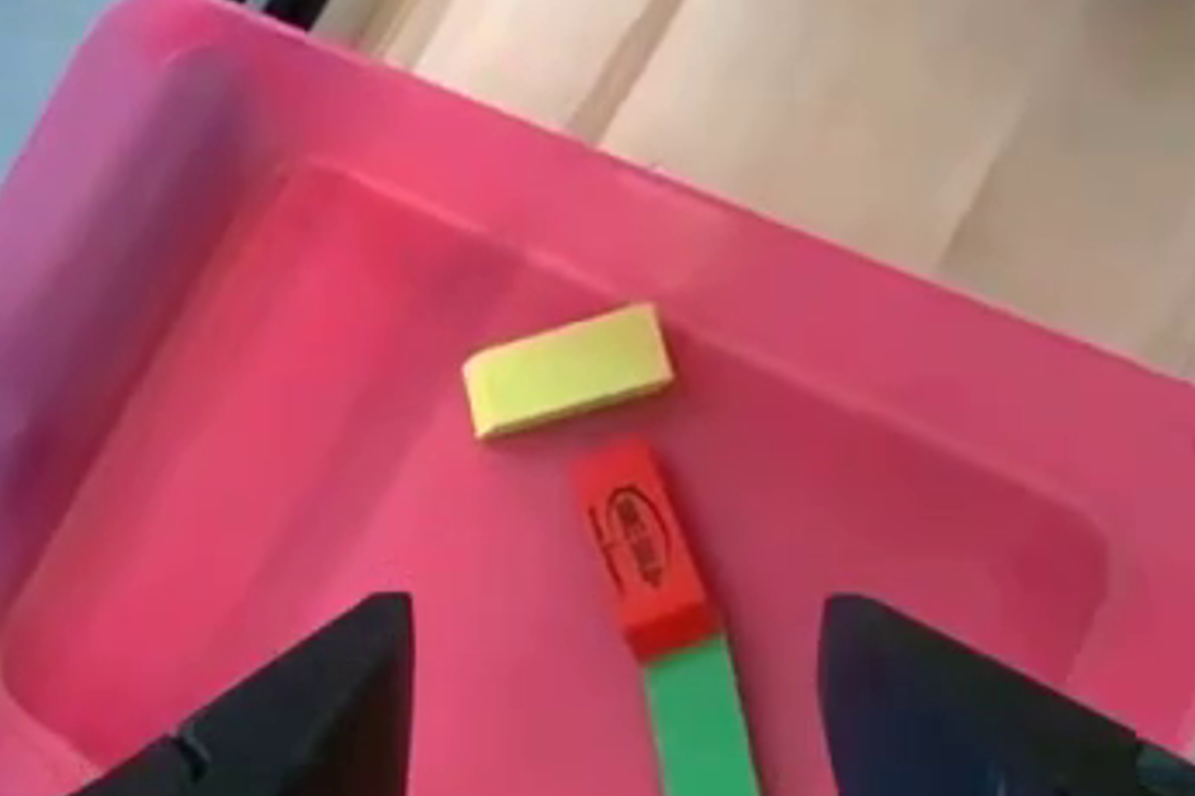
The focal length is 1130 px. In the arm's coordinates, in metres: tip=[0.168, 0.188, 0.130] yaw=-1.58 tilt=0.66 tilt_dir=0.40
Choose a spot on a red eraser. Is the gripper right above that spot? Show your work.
Red eraser: at (670, 617)
Where the gripper would land: (779, 702)
Offset right in the picture: about -0.021 m
Offset up in the picture: about 0.018 m
Picture right, in the arm's axes = (cos(yaw), sin(yaw)) = (cos(-1.58), sin(-1.58)) = (-0.009, -1.000)
Picture up, in the arm's axes = (-sin(yaw), cos(yaw)) = (1.000, -0.009)
Move = offset right * picture right + offset up * picture up = -0.021 * (-0.009, -1.000) + 0.018 * (1.000, -0.009) = (0.018, 0.021) m
New position = tip + move = (0.168, 0.188) + (0.018, 0.021) = (0.186, 0.209) m
Length of the move = sqrt(0.018^2 + 0.021^2) = 0.028 m
Lined up (within 0.02 m)? 0.028 >= 0.02, so no
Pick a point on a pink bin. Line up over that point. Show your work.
Pink bin: at (167, 458)
Where the gripper would land: (779, 702)
Offset right in the picture: about -0.158 m
Offset up in the picture: about 0.065 m
Picture right, in the arm's axes = (cos(yaw), sin(yaw)) = (cos(-1.58), sin(-1.58)) = (-0.009, -1.000)
Picture up, in the arm's axes = (-sin(yaw), cos(yaw)) = (1.000, -0.009)
Move = offset right * picture right + offset up * picture up = -0.158 * (-0.009, -1.000) + 0.065 * (1.000, -0.009) = (0.066, 0.157) m
New position = tip + move = (0.168, 0.188) + (0.066, 0.157) = (0.234, 0.345) m
Length of the move = sqrt(0.066^2 + 0.157^2) = 0.170 m
Lined up to begin with (within 0.02 m)? 0.170 >= 0.02, so no
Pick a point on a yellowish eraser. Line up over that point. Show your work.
Yellowish eraser: at (583, 365)
Where the gripper would land: (779, 702)
Offset right in the picture: about -0.041 m
Offset up in the picture: about 0.078 m
Picture right, in the arm's axes = (cos(yaw), sin(yaw)) = (cos(-1.58), sin(-1.58)) = (-0.009, -1.000)
Picture up, in the arm's axes = (-sin(yaw), cos(yaw)) = (1.000, -0.009)
Move = offset right * picture right + offset up * picture up = -0.041 * (-0.009, -1.000) + 0.078 * (1.000, -0.009) = (0.078, 0.040) m
New position = tip + move = (0.168, 0.188) + (0.078, 0.040) = (0.246, 0.228) m
Length of the move = sqrt(0.078^2 + 0.040^2) = 0.088 m
Lined up to begin with (within 0.02 m)? 0.088 >= 0.02, so no
